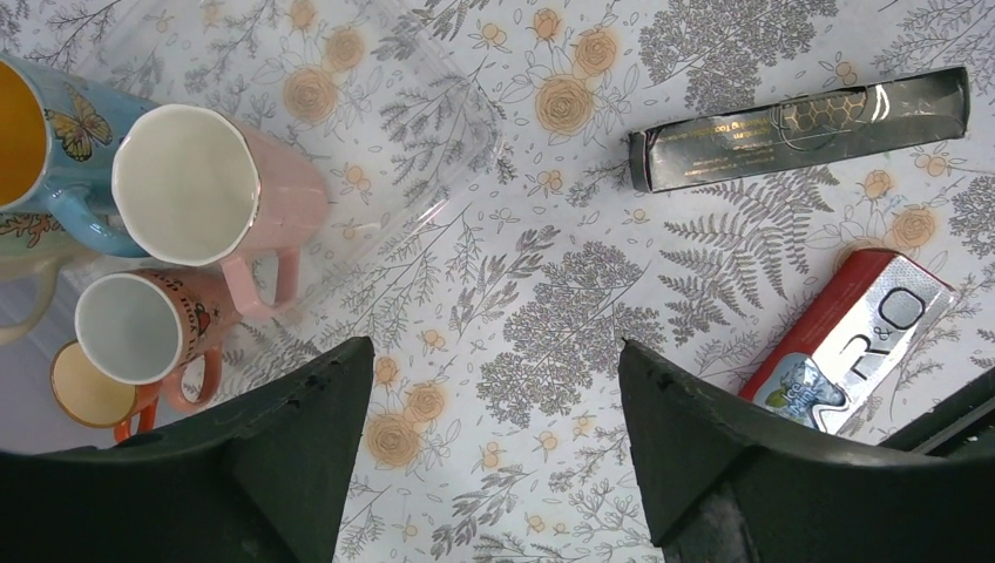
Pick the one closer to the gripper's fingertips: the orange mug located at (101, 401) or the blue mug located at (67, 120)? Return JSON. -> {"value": "blue mug"}
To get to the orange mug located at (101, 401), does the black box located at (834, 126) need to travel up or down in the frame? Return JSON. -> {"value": "down"}
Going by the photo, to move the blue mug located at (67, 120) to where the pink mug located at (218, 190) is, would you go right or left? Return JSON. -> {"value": "right"}
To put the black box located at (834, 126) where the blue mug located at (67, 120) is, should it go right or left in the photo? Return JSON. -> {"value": "left"}
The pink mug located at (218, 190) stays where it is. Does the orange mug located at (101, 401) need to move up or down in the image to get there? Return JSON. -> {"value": "up"}
